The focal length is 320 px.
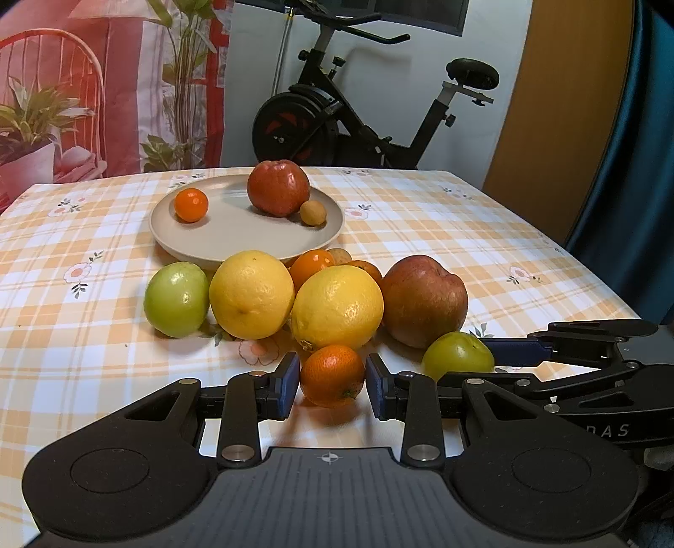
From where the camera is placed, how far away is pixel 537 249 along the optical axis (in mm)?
402

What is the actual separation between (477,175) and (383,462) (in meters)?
1.532

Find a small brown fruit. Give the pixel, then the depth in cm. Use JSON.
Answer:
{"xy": [313, 213], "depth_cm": 32.1}

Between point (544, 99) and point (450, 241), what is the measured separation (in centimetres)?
65.8

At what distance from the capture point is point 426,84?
1.182 m

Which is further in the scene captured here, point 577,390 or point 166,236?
point 166,236

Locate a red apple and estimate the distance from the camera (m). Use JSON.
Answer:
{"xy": [423, 299], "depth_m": 0.192}

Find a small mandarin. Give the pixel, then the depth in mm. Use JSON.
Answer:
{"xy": [332, 375], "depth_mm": 147}

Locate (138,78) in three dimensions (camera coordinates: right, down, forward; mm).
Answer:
(-465, -503, 535)

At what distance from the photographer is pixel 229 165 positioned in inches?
59.25

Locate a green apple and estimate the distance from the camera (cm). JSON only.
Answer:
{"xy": [177, 299], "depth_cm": 17.7}

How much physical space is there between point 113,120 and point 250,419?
31.04 inches

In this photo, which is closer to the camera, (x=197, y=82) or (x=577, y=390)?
(x=577, y=390)

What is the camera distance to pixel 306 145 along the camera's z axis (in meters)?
1.328

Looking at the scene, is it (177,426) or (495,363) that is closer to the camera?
(177,426)

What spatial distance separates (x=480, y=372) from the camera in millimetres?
158

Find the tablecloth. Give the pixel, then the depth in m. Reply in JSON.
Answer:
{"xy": [485, 236], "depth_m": 0.397}

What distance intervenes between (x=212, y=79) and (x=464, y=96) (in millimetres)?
1054

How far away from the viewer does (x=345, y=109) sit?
117.9cm

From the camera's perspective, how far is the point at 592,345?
0.139 m

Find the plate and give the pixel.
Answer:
[202,249]

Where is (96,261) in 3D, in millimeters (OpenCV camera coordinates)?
(-222, -22, 240)

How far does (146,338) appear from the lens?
0.623 ft
